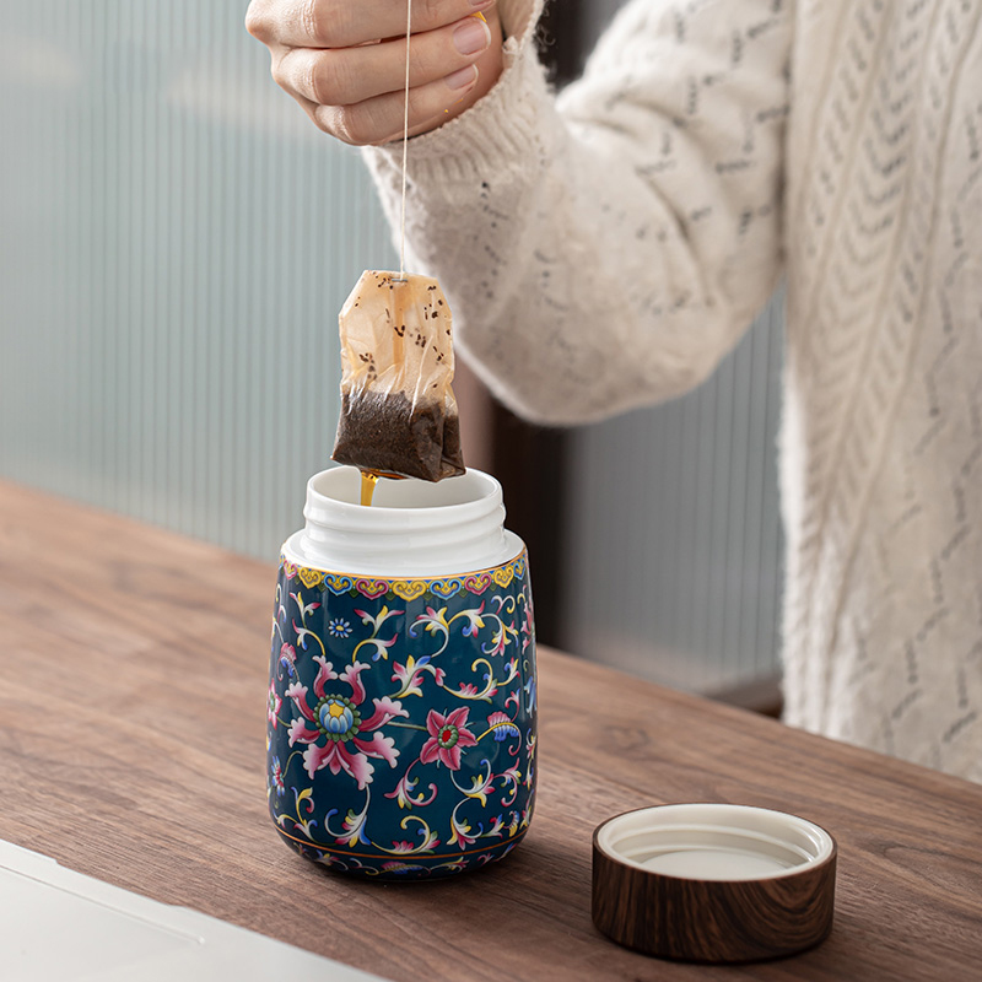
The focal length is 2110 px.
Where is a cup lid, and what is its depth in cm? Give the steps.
Pixel: (713, 881)
Endpoints: (593, 877), (834, 886)
Apparent span = √((834 − 593)² + (886 − 877)²) = 241 px
Actual span ≈ 6.9 cm
Distance from the camera = focal length × actual span / apparent span = 2110 × 6.9 / 241 = 60.4 cm
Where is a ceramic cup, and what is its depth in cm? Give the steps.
Pixel: (403, 678)
Endpoints: (399, 877), (403, 483)
Apparent span = √((403 − 399)² + (877 − 483)²) = 394 px
Actual span ≈ 11.8 cm
Distance from the camera = focal length × actual span / apparent span = 2110 × 11.8 / 394 = 63.2 cm
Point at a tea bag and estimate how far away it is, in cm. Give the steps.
Pixel: (398, 378)
Endpoints: (390, 273), (405, 476)
Apparent span = √((405 − 390)² + (476 − 273)²) = 204 px
Actual span ≈ 6.3 cm
Distance from the camera = focal length × actual span / apparent span = 2110 × 6.3 / 204 = 65.2 cm
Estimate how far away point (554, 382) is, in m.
0.943
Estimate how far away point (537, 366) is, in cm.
92.7
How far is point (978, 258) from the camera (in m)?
0.873
